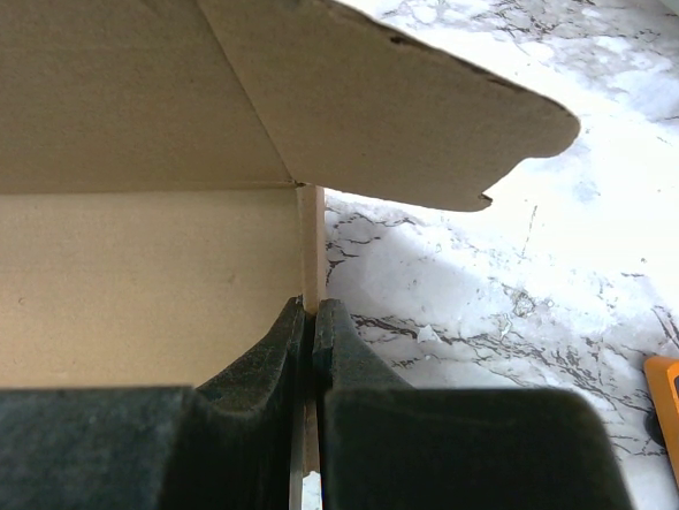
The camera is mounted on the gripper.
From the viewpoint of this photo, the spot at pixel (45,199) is 18.2 cm away.
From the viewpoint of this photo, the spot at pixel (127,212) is 18.1 cm away.
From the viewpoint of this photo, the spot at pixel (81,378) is 18.7 cm away.
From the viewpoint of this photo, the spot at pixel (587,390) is 18.8 cm away.
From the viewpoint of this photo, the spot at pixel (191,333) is 18.4 cm away.
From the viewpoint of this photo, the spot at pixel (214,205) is 17.9 cm away.
